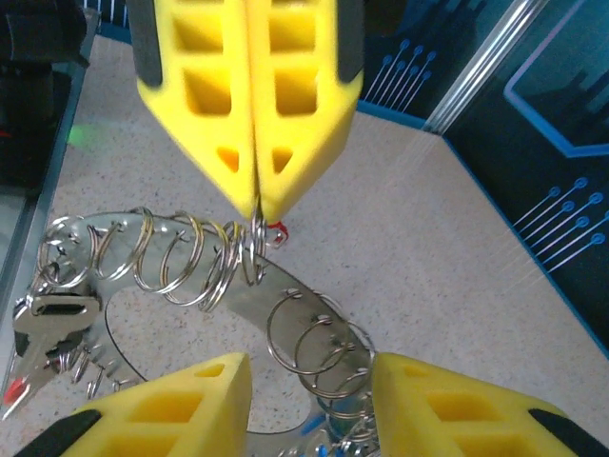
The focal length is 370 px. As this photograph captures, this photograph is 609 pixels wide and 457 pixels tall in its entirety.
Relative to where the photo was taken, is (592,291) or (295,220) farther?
(592,291)

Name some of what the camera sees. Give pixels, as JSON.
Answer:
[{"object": "keyring", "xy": [257, 295]}, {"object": "keys", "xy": [43, 324]}]

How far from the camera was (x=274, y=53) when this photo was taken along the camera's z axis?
3.20 inches

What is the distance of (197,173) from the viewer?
17.01 inches

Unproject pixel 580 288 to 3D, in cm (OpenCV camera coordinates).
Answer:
(45.8, 9.4, 61.3)

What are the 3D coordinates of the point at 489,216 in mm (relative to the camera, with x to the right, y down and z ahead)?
(340, -29, 687)

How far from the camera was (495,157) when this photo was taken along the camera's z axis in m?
0.778

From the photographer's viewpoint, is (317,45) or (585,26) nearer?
(317,45)

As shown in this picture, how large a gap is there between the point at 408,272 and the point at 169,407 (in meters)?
0.432

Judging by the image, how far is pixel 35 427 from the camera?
22.3cm

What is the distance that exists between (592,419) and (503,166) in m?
0.485

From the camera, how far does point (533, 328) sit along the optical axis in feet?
1.665

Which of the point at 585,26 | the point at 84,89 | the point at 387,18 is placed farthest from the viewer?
the point at 585,26

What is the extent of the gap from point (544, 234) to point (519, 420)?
0.734 m

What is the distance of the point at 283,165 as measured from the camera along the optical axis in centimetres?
8.9

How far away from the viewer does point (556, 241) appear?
654 mm

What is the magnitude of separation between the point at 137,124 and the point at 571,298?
71.9cm

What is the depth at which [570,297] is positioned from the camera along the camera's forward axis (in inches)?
24.65
